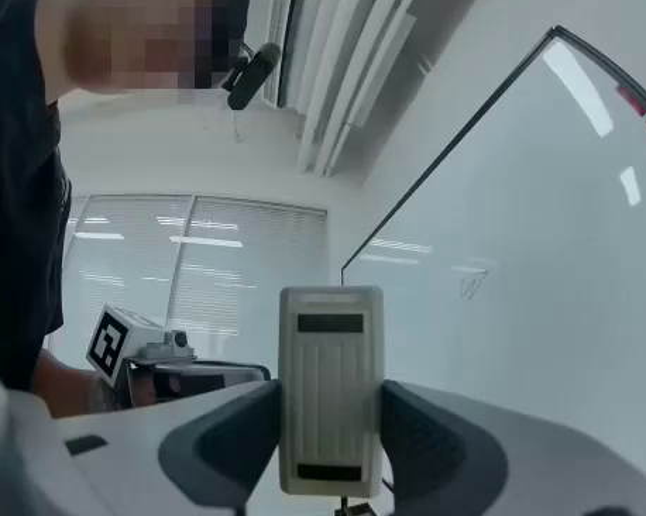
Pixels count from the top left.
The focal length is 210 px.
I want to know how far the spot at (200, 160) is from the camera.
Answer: I'd estimate 176.9 centimeters.
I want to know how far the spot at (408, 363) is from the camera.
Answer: I'd estimate 50.7 centimeters.
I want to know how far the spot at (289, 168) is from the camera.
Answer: I'd estimate 190.7 centimeters.
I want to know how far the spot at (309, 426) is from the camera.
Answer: I'd estimate 8.2 centimeters.
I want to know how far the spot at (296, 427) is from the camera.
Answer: I'd estimate 8.3 centimeters.
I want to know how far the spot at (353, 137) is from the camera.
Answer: I'd estimate 207.2 centimeters.
